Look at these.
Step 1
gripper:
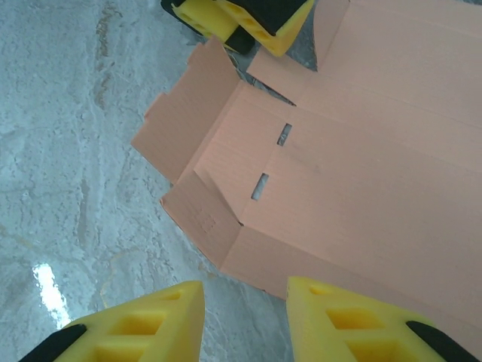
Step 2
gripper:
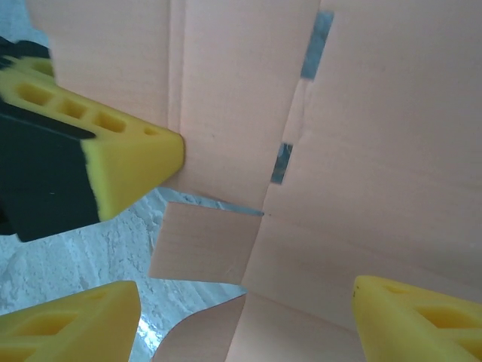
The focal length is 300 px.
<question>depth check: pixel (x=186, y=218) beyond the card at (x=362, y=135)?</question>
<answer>yes</answer>
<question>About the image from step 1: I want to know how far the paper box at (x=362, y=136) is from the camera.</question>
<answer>The paper box at (x=362, y=136) sits about 21.0 cm away.</answer>
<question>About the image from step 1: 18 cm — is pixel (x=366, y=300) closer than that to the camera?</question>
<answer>yes</answer>
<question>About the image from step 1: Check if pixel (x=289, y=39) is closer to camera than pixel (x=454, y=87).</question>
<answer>yes</answer>
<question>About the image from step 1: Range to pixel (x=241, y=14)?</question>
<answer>About 16.5 cm from the camera.</answer>
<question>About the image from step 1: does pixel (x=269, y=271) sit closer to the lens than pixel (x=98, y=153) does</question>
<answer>yes</answer>
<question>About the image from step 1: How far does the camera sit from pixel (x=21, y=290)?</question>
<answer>The camera is 16.1 cm from pixel (x=21, y=290).</answer>
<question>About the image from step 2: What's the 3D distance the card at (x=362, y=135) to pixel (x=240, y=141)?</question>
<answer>That's roughly 4.4 cm.</answer>
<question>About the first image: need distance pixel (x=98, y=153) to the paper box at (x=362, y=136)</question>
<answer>I get 18.5 cm.</answer>
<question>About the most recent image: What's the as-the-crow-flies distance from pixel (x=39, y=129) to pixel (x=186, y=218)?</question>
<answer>About 6.2 cm, straight-line.</answer>
